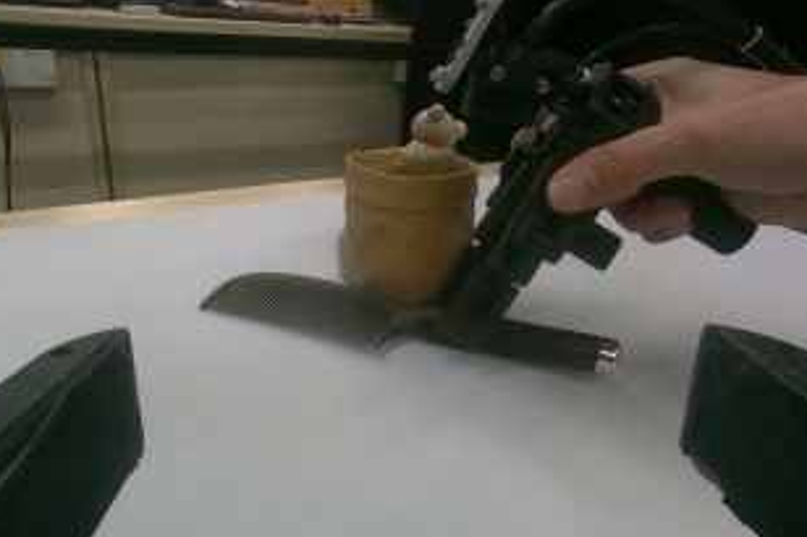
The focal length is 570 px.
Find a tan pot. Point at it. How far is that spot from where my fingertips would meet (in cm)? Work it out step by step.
Where the fingertips would meet: pixel (402, 350), depth ≈ 11.4 cm
Tan pot: pixel (407, 218), depth ≈ 31.1 cm
Ahead = object depth - fingertip depth = 31.1 - 11.4 = 19.7 cm
Right of the fingertips ≈ 1.9 cm
Down from the fingertips ≈ -5.9 cm
Distance = sqrt(ahead^2 + right^2 + down^2) = sqrt(19.7^2 + 1.9^2 + (-5.9)^2) = 20.7 cm
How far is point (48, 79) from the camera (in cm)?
127.8
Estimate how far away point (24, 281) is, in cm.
32.4
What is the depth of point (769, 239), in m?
0.501
